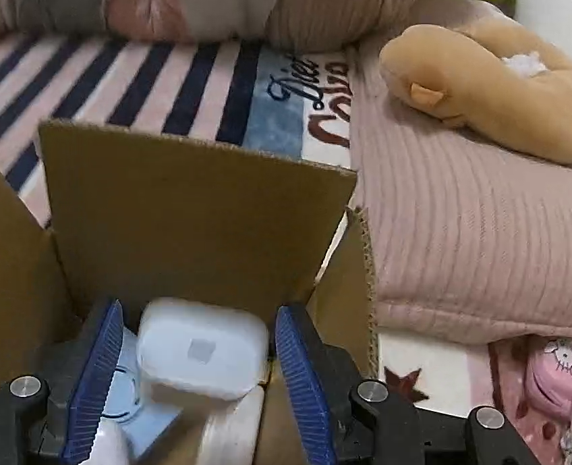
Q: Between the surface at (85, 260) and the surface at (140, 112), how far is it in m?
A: 0.288 m
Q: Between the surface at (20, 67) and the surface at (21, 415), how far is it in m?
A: 0.578 m
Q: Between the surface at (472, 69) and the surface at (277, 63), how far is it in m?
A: 0.309 m
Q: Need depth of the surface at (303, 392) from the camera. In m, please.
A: 0.090 m
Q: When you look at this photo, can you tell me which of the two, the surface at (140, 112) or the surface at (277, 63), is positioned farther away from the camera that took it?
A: the surface at (277, 63)
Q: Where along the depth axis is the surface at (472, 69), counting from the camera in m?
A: 0.387 m
